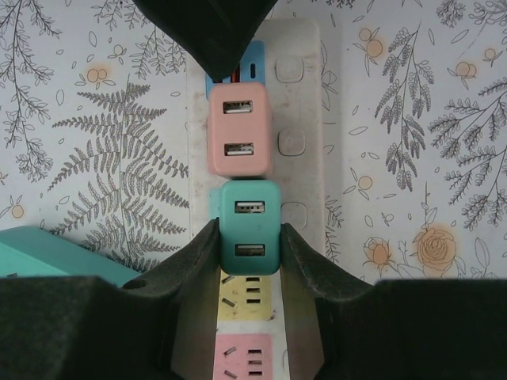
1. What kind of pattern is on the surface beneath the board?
Leaves, ferns and flowers
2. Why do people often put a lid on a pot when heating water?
A lid traps heat, so the water boils faster.
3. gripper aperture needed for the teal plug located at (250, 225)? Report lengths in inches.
1.0
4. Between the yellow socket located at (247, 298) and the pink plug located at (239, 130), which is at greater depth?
yellow socket
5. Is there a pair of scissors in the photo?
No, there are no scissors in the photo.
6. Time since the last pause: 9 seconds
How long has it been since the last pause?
It has been 9 seconds since the last pause.
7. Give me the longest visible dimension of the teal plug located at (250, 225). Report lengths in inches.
1.6
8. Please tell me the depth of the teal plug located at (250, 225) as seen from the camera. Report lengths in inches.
5.1
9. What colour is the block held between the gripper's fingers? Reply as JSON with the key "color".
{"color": "teal"}
